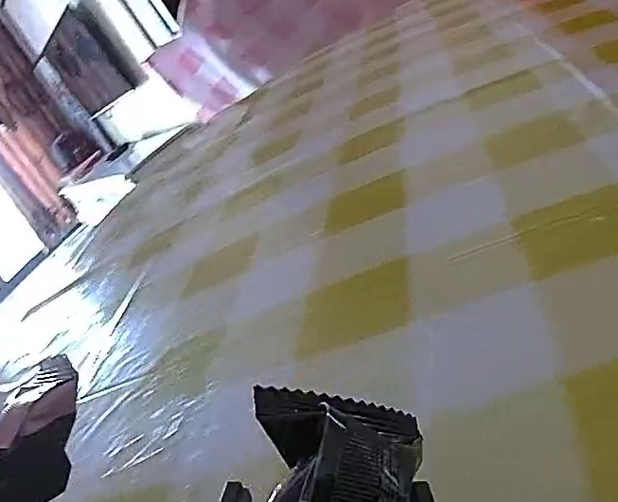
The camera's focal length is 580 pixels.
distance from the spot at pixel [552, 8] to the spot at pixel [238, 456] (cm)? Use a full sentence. The 3D distance between the spot at pixel [552, 8] and the spot at pixel [238, 456] comes to 58.3 cm.
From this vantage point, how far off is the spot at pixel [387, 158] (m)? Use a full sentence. Along the camera's viewing axis, the spot at pixel [387, 158] is 0.426 m out.
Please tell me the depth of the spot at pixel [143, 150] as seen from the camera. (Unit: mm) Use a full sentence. Seen from the camera, the spot at pixel [143, 150] lies at a depth of 3570 mm.
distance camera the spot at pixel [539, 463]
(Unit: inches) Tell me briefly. The depth of the spot at pixel [539, 463] is 6.3 in.
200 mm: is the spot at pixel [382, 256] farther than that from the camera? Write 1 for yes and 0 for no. 1
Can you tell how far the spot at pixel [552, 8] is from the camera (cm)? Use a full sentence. The spot at pixel [552, 8] is at a depth of 57.6 cm.
